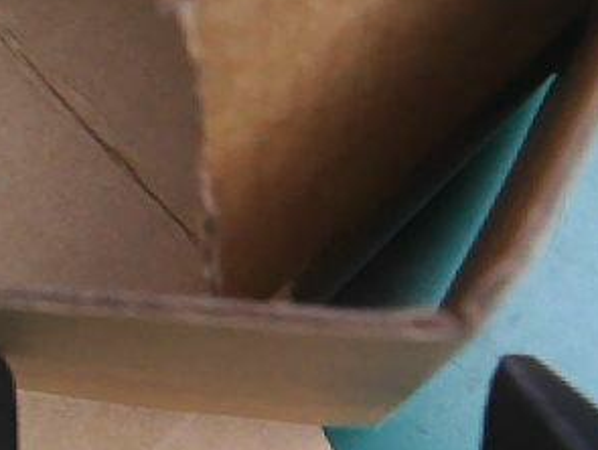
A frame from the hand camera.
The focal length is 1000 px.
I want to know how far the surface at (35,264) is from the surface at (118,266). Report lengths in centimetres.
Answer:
2.2 cm
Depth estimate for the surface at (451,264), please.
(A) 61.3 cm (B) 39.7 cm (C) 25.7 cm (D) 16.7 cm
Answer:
C
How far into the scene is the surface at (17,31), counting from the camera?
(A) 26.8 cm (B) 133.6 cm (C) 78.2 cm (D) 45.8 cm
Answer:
A
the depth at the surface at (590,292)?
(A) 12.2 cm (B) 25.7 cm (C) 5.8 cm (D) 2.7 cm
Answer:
B
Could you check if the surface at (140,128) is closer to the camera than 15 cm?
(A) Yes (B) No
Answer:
B
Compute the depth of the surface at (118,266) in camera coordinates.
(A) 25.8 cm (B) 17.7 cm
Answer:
A
